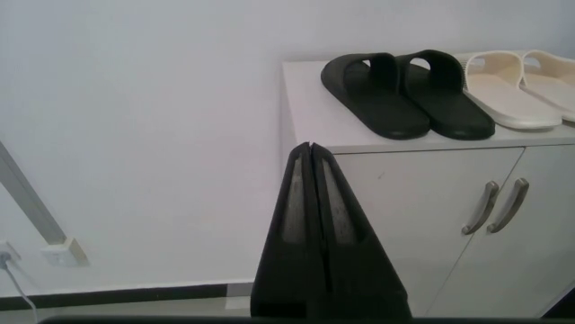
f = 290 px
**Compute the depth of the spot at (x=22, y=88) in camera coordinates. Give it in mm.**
566 mm.

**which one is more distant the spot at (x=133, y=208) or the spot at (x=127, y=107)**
The spot at (x=133, y=208).

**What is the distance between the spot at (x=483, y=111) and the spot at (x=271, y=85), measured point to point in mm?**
384 mm.

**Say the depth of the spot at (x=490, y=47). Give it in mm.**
617 mm.

